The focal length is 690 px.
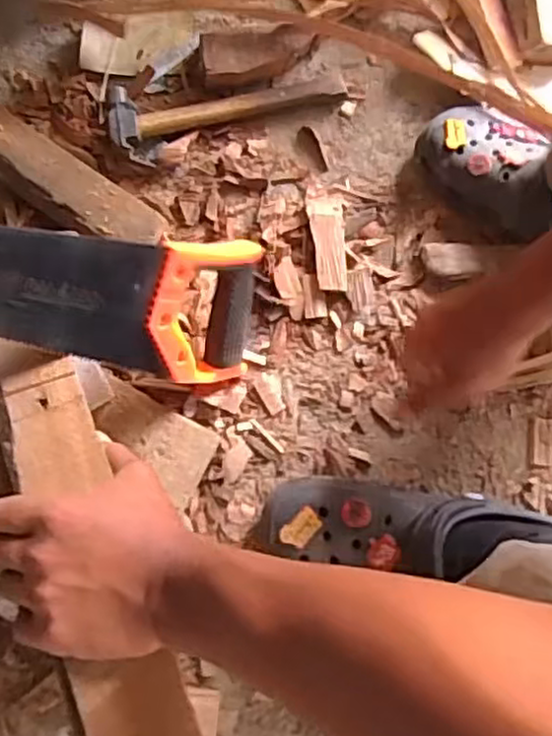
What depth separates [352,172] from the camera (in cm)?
67.5

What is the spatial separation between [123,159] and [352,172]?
0.754 feet

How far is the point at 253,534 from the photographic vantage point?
23.94 inches

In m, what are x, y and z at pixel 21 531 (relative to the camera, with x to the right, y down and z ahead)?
(-0.149, 0.088, 0.427)

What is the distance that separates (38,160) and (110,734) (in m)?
0.45

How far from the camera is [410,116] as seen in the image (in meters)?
0.69

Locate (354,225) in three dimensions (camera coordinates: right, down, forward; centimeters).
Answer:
(7.6, -14.6, 66.0)

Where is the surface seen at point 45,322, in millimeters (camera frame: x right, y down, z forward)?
(-149, -34, 442)

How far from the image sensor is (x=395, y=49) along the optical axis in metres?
0.64

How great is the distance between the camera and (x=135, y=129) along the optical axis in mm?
632

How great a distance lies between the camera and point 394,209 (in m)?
0.67

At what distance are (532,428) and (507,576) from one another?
21.4 cm

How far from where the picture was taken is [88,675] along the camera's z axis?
1.418 feet

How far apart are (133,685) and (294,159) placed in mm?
465

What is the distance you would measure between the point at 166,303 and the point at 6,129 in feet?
0.86

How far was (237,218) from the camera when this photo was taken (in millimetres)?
656

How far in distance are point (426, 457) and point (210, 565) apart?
29.9cm

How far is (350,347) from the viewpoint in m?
0.65
